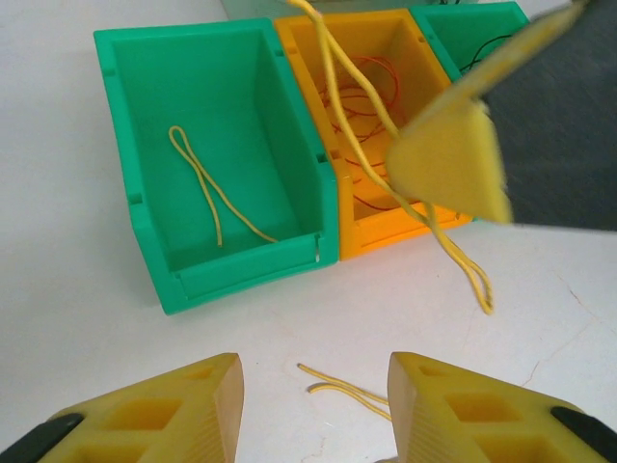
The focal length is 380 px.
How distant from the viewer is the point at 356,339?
0.281m

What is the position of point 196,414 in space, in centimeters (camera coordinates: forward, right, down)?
(6.3, -1.9, 3.1)

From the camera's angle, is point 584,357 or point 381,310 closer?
point 381,310

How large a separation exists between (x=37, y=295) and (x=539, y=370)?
1.234 feet

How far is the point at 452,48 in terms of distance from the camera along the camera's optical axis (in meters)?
0.364

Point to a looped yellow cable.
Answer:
[201, 174]

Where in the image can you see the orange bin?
(416, 220)

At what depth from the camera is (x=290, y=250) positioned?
250 millimetres

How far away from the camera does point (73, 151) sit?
0.288m

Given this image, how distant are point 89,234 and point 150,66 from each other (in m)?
0.127

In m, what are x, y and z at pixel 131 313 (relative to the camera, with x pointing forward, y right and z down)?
(0.255, -0.120, 0.055)

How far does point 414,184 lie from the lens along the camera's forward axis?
0.390 ft

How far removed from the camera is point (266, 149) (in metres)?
0.321

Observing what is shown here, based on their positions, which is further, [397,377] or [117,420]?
[397,377]

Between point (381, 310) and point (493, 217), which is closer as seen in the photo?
point (493, 217)

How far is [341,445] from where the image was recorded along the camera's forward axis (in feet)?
0.828

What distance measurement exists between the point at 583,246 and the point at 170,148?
0.389m

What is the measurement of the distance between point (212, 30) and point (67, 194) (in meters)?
0.158

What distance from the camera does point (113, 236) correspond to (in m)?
0.271

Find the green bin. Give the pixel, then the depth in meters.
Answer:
(145,227), 0.201 meters
